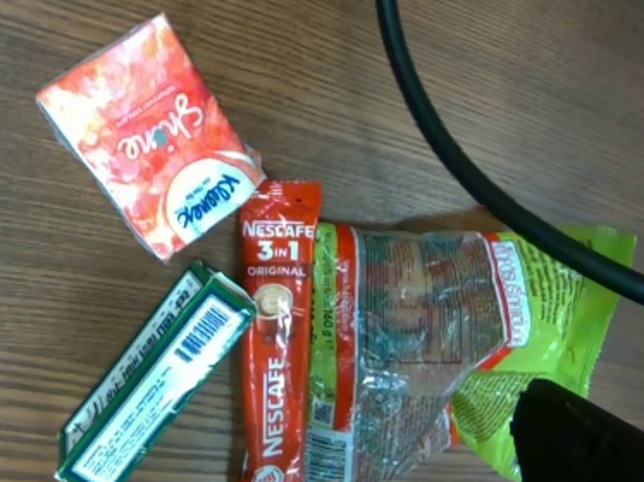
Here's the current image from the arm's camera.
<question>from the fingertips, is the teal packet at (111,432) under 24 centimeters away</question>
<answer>yes</answer>
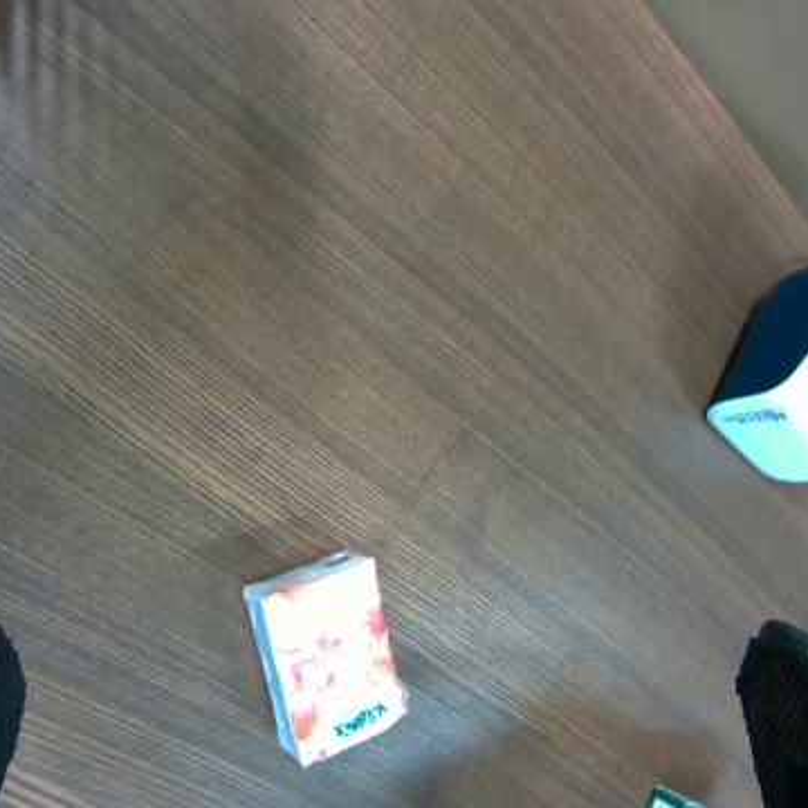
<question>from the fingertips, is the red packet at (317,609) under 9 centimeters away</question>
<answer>no</answer>
